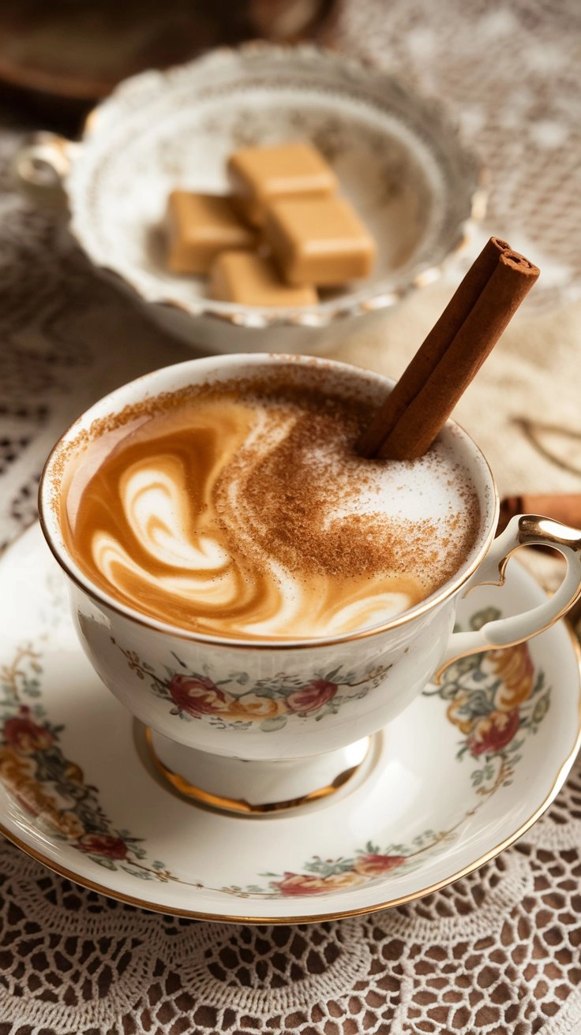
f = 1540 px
| relative depth the butterscotch candy cube at (318, 241) wrt the gold-rimmed teacup at (296, 673) (cm) | 15.5 |
| point (378, 303) depth value (cm) | 39.9 |
| depth at the cinnamon stick at (451, 355) (cm) | 30.2 |
| distance from camera to the white scalloped bowl (cm) | 49.9 |
| point (430, 362) distance from lens (cm) | 30.5 |
| point (351, 154) camera distance (cm) | 49.4 |
